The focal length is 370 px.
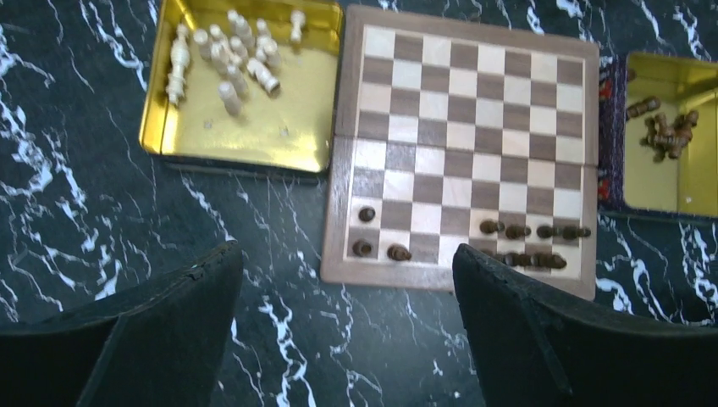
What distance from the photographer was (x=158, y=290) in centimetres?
9.2

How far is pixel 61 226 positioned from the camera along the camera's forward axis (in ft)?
1.155

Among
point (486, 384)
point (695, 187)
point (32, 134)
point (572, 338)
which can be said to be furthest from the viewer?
point (695, 187)

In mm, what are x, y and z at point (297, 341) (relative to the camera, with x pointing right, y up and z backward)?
(-55, -134, -367)

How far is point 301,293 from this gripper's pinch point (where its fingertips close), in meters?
0.239

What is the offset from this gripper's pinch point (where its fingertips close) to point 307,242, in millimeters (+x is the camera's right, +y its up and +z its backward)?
(-43, -18, -228)

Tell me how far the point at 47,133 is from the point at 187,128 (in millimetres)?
135

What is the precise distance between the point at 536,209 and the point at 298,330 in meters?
0.276

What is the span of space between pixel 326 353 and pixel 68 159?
12.64 inches

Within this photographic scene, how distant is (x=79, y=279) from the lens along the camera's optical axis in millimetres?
349

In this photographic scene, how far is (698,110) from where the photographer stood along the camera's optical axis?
1.442ft

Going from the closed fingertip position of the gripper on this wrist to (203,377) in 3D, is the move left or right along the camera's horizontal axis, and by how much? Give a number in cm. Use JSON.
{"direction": "left", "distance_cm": 4.3}

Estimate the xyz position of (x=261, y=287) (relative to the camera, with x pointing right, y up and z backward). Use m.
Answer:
(-0.092, -0.080, -0.368)

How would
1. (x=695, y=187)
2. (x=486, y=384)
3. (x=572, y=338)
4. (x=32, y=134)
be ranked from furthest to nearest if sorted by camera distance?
(x=695, y=187) > (x=32, y=134) > (x=486, y=384) > (x=572, y=338)

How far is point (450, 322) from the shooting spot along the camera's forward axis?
386mm

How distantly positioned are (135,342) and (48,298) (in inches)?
14.49

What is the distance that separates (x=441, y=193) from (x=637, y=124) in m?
0.268

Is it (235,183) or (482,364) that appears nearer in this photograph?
(482,364)

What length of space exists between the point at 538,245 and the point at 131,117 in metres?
0.438

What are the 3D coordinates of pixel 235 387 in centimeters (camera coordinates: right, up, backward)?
(-11.4, -17.6, -35.7)

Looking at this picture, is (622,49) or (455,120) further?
(622,49)

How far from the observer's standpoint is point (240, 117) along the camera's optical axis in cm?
37.8

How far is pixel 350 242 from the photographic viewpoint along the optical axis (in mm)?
357

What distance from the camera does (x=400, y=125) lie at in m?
0.373

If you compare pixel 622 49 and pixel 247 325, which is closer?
pixel 247 325

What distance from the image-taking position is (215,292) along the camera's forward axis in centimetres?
12.0

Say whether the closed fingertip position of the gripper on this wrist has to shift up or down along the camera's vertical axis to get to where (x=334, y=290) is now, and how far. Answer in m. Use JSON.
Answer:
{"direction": "down", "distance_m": 0.067}
